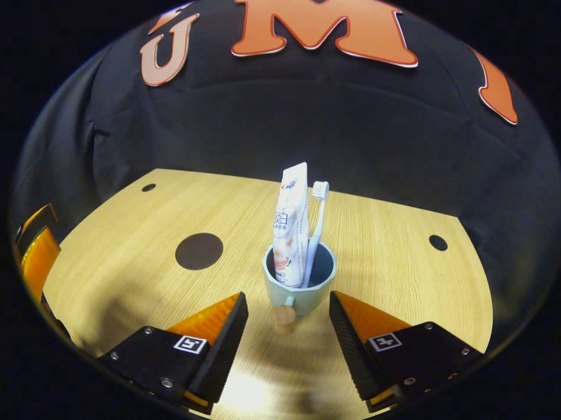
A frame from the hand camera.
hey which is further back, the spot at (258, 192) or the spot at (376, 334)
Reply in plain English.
Of the two, the spot at (258, 192) and the spot at (376, 334), the farther is the spot at (258, 192).

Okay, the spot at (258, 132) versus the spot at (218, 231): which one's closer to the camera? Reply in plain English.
Of the spot at (258, 132) and the spot at (218, 231), the shallower in depth is the spot at (218, 231).

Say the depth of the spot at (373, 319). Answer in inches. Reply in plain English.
The spot at (373, 319) appears at a camera distance of 3.5 inches.

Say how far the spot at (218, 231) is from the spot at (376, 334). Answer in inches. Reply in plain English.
A string stretched from the spot at (218, 231) to the spot at (376, 334) would measure 13.0 inches.

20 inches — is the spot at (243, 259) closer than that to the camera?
yes

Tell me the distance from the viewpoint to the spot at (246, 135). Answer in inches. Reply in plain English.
Relative to the camera, the spot at (246, 135) sits at a depth of 18.7 inches.

